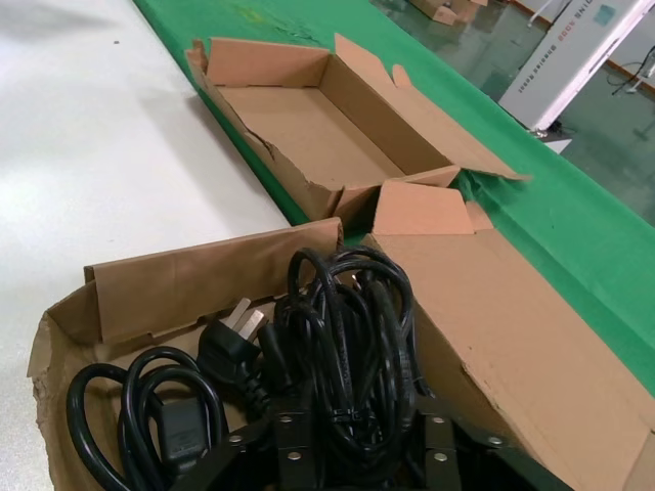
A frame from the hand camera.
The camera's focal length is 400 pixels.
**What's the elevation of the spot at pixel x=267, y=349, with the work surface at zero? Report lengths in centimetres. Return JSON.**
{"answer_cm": 4.3}

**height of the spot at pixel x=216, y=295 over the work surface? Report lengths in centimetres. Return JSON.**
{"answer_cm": 2.5}

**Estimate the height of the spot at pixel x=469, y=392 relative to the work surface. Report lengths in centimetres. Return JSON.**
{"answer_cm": 3.4}

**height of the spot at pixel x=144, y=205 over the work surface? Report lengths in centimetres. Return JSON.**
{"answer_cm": 0.0}

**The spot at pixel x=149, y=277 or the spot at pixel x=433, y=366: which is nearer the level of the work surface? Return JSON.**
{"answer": "spot at pixel x=433, y=366"}

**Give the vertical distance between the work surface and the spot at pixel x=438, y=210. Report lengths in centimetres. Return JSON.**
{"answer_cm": 3.3}

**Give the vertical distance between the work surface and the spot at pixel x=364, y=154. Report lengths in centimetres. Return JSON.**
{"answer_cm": 0.0}

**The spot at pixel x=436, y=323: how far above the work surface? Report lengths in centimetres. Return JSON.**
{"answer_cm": 4.0}

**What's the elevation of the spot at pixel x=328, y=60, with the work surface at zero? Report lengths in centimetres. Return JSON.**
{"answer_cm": 4.3}

